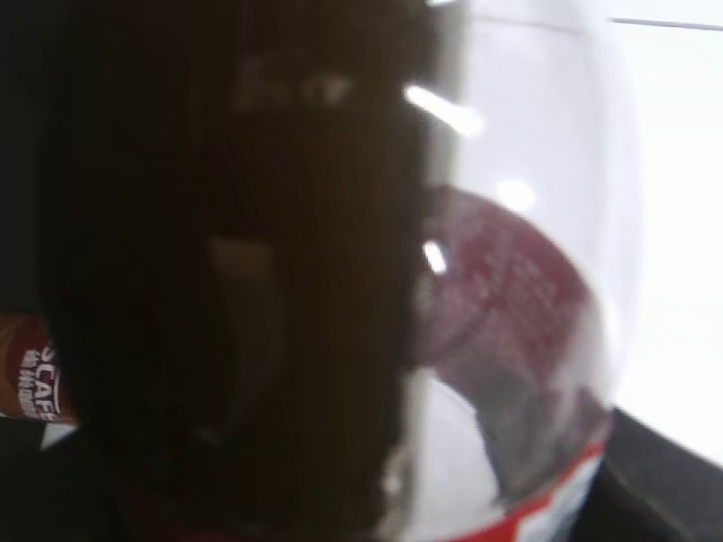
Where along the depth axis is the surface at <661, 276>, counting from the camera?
38.8 centimetres.
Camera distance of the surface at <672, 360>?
37.1 centimetres.
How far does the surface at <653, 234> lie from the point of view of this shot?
39.7 centimetres.
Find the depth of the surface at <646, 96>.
42.0 centimetres.
